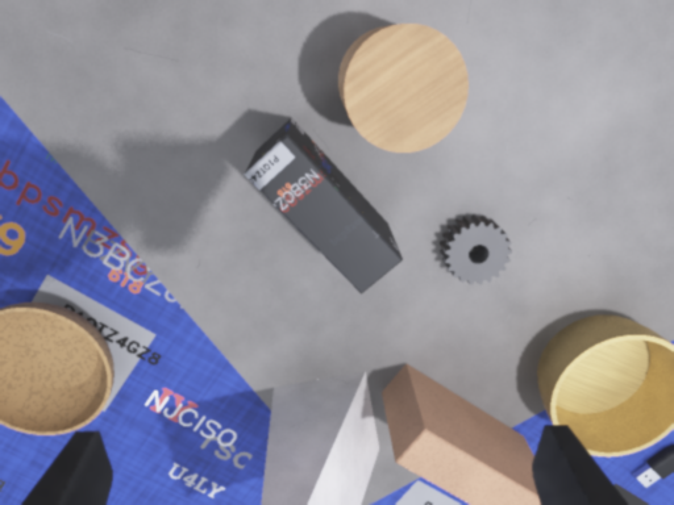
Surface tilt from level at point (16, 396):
52°
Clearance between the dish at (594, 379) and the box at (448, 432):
0.9 in
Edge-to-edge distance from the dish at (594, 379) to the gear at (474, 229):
2.3 in
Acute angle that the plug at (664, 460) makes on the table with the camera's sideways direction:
45°
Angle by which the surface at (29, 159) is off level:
0°
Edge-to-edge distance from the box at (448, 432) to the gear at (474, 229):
2.6 in
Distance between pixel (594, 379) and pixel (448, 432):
4.5 in
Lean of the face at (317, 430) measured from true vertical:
0°
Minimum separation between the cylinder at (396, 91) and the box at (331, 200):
0.9 in
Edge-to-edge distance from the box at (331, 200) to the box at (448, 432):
3.1 in
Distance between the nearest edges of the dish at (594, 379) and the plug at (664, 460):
2.0 in
